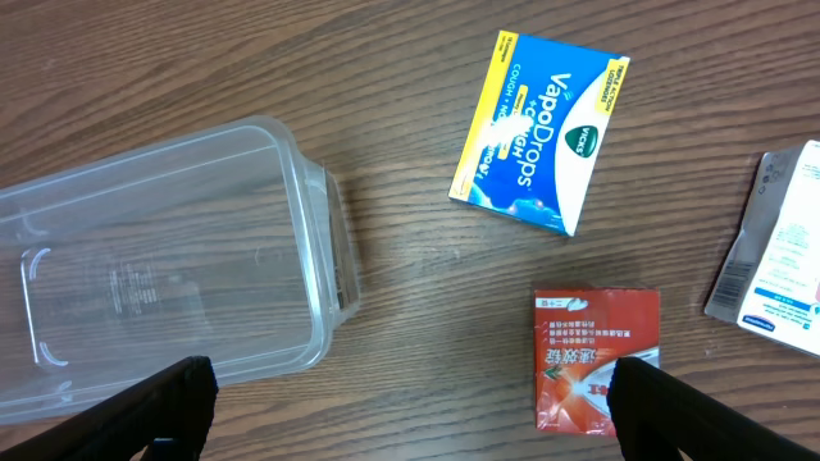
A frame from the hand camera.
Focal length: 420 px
Input: Up or down, in the image from the gripper's camera, to point the fingers at the blue lozenge box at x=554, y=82?
(A) up
(B) down
Output: (A)
Input: The gripper needs to line up with the blue lozenge box; what side-to-side move does that take?
(A) right by 9 centimeters
(B) left by 9 centimeters
Output: (A)
Input: Along the approach direction, how far is the blue lozenge box past the fingertips?
(A) 20 centimeters
(B) 9 centimeters
Output: (A)
Input: The gripper must shift which way to line up with the container at x=177, y=251, left or right?
(A) left
(B) right
Output: (A)
